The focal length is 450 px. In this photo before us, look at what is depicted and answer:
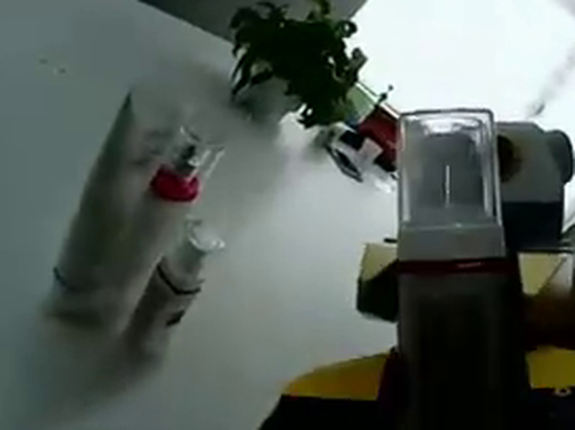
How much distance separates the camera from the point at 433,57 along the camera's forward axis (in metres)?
2.380

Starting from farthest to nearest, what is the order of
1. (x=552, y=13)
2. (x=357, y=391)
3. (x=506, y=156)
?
1. (x=552, y=13)
2. (x=506, y=156)
3. (x=357, y=391)

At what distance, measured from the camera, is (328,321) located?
54.5 cm

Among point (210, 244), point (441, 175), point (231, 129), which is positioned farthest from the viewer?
point (231, 129)

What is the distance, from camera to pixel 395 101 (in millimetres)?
2514

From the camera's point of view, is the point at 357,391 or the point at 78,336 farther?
the point at 78,336

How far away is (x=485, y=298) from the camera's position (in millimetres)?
103

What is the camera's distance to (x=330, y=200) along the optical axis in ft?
3.151

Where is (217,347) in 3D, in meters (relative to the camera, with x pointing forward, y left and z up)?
(0.395, 0.070, -0.121)

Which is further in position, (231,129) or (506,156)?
(231,129)

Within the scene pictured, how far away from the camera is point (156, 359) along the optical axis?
1.106 feet

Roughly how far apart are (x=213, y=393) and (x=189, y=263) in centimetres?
12.5

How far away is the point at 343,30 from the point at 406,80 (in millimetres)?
1475

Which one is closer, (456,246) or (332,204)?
(456,246)

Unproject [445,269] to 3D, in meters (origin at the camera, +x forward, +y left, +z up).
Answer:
(0.108, -0.040, -0.015)

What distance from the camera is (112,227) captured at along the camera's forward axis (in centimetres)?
28.2

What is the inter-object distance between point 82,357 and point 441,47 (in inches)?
100.39

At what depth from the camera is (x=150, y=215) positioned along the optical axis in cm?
30.5

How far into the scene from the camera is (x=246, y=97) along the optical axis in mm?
1094

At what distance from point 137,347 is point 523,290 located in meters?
0.311

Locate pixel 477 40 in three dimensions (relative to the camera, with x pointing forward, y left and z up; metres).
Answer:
(2.254, -1.075, 1.013)

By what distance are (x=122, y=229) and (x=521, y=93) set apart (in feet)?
8.119

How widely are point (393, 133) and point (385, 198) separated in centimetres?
53.3
